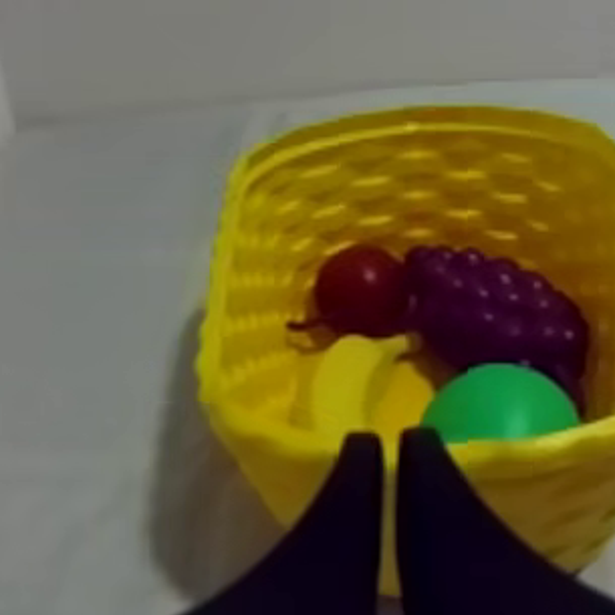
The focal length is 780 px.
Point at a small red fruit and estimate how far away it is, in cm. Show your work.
Position in the image: (359, 285)
Edges: (347, 249), (347, 333)
Apparent size = 333 - 249 = 84 px
Real size ≈ 4.4 cm
Distance = focal length · real size / apparent size = 780 · 4.4 / 84 = 40.9 cm
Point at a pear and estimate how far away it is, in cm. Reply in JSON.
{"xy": [499, 408], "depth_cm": 29.6}
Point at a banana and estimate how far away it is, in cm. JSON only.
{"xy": [355, 380], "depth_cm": 36.5}
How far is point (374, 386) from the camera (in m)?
0.368
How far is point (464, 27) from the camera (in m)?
0.673
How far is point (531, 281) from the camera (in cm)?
38.2
